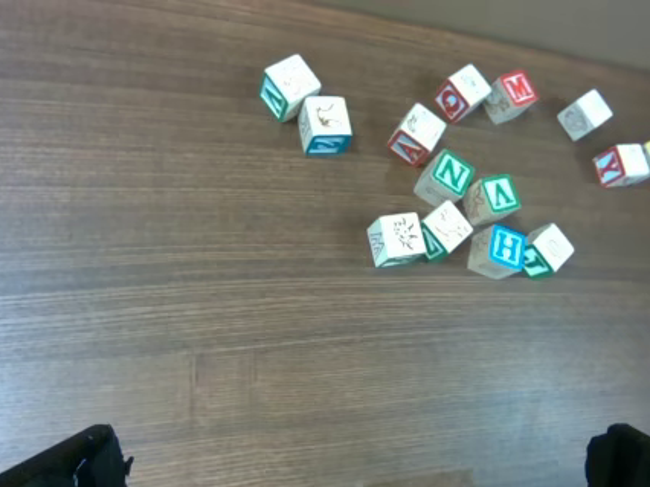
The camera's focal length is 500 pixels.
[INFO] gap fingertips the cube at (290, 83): 0.31 m.
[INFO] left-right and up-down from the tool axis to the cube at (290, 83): 0.05 m to the left, then 0.04 m up.
